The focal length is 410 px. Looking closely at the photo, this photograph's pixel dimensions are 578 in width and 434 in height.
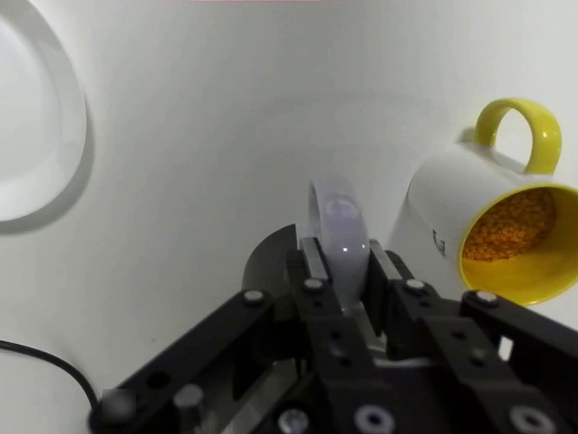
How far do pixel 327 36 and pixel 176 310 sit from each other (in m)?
0.260

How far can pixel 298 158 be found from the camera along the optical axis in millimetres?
318

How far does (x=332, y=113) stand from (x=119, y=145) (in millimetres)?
162

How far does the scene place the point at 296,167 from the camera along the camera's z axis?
0.321 meters

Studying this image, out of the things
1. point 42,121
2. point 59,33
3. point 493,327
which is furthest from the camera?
point 42,121

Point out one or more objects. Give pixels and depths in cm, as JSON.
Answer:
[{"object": "white plate", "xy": [9, 132], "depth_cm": 29.5}, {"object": "worktop", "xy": [168, 151], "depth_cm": 31.0}, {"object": "white-and-yellow mug", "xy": [445, 190], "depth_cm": 27.9}]

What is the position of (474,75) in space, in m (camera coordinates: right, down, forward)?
(0.130, -0.099, 0.300)

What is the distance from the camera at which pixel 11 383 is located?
0.398 m

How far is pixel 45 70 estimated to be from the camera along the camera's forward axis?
0.911ft

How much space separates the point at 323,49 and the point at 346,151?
2.96 inches

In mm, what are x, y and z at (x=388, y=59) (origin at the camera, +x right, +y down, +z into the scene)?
(69, -109, 292)

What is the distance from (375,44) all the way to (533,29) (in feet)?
0.344

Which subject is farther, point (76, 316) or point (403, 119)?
point (76, 316)

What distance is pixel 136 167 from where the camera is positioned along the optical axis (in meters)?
0.314

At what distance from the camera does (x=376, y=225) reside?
1.129ft

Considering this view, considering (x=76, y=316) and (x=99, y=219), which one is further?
(x=76, y=316)

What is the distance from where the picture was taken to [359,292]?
16.3 cm

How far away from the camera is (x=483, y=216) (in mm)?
279
